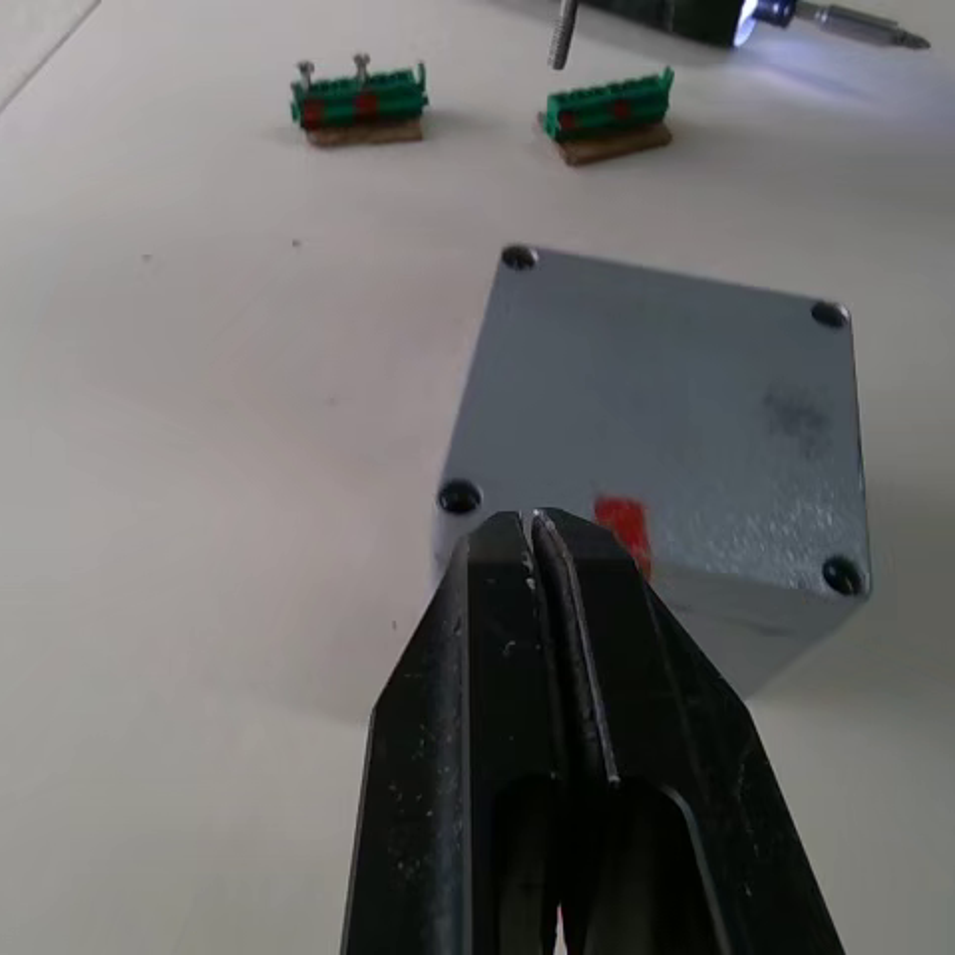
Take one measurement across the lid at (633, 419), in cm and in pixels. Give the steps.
Real size ≈ 7.1 cm
Edge pixels: (466, 389), (860, 460)
Size in pixels = √((860 - 466)² + (460 - 389)²) = 400 px
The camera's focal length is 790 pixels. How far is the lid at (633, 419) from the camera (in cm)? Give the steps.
Distance from the camera = focal length · real size / size in pixels = 790 · 7.1 / 400 = 14.0 cm
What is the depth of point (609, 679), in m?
0.064
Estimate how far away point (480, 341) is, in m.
0.147
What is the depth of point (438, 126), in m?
0.286
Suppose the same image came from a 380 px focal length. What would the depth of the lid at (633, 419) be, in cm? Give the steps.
Distance from the camera = focal length · real size / size in pixels = 380 · 7.1 / 400 = 6.7 cm
